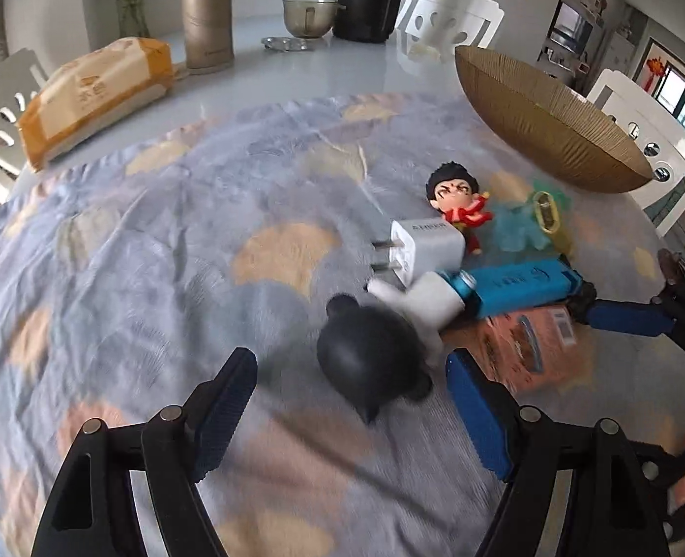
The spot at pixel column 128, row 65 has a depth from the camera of 0.196 meters.
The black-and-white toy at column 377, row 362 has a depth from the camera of 0.097 meters.
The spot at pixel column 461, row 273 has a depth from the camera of 0.121 meters.
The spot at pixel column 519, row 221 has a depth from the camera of 0.145 meters.
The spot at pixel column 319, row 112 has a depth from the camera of 0.241 meters.
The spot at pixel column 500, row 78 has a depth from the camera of 0.303 meters.
